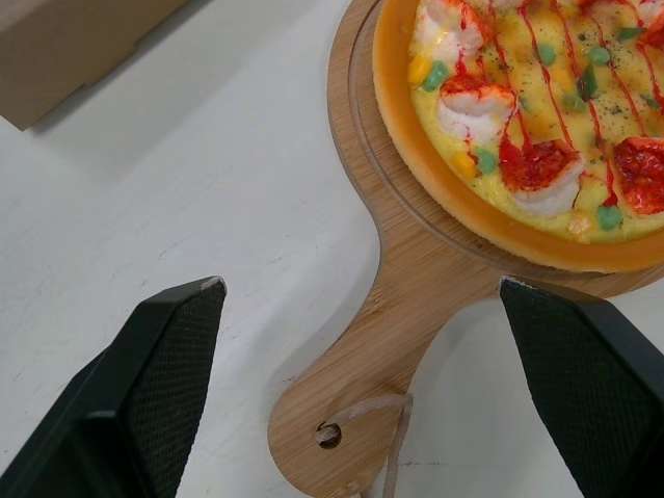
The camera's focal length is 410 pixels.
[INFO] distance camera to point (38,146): 0.185 metres.
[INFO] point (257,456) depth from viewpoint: 0.158 metres.
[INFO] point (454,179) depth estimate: 0.153 metres.
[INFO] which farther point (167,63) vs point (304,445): Point (167,63).
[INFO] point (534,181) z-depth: 0.150 metres.
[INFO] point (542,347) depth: 0.085 metres.
